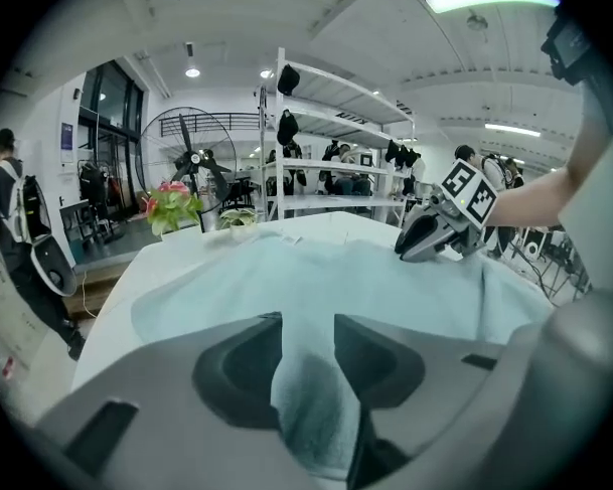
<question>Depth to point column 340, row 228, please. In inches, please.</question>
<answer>Roughly 16.4in</answer>
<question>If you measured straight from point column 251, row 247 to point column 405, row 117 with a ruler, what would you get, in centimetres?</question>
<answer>Roughly 251.1cm</answer>
